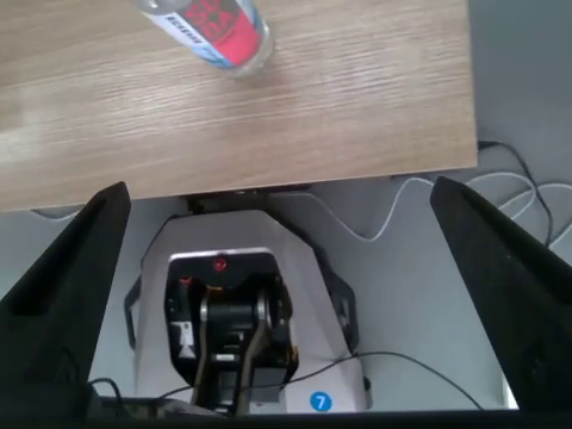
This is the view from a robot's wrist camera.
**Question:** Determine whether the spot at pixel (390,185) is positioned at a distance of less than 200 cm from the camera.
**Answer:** yes

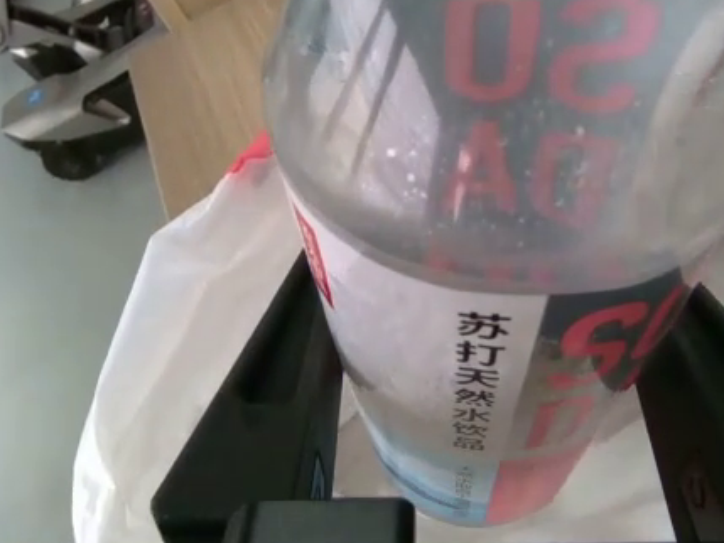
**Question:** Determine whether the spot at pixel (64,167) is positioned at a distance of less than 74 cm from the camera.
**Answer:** no

